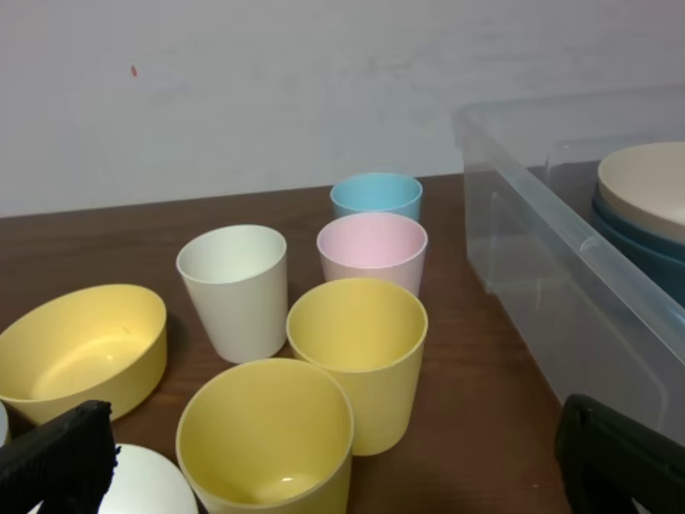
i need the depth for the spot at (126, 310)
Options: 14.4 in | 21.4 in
14.4 in
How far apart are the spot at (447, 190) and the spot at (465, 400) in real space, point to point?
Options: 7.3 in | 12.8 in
12.8 in
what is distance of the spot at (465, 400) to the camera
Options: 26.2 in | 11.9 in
11.9 in
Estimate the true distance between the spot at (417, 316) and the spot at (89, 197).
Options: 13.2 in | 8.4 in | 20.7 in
20.7 in
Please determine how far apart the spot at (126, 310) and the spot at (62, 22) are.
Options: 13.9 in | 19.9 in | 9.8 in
13.9 in
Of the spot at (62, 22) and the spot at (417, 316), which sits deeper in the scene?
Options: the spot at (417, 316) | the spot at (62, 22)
the spot at (62, 22)
